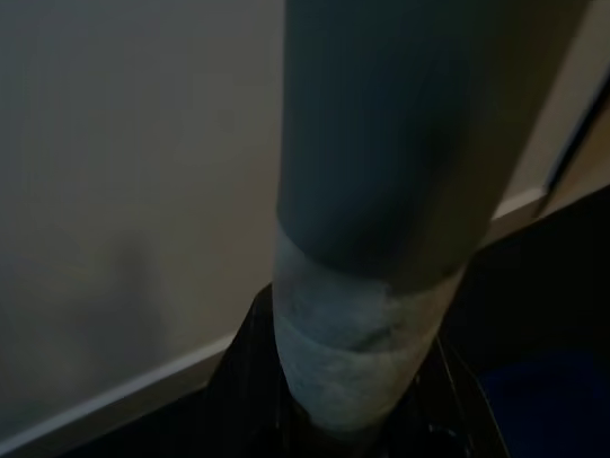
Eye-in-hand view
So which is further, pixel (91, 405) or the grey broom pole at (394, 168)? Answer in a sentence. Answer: Of pixel (91, 405) and the grey broom pole at (394, 168), the one farther from the camera is pixel (91, 405).
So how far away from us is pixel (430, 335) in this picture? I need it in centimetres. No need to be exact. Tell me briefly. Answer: The distance between the lens and pixel (430, 335) is 6 centimetres.
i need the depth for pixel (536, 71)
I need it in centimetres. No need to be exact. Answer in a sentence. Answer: From the viewpoint of this photo, pixel (536, 71) is 5 centimetres away.
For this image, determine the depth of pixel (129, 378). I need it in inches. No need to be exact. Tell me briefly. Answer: Pixel (129, 378) is at a depth of 25 inches.
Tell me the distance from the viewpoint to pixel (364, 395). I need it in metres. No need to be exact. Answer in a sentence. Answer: Relative to the camera, pixel (364, 395) sits at a depth of 0.06 metres.
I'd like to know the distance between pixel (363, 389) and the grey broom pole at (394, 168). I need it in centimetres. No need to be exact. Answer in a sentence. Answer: The distance of pixel (363, 389) from the grey broom pole at (394, 168) is about 3 centimetres.
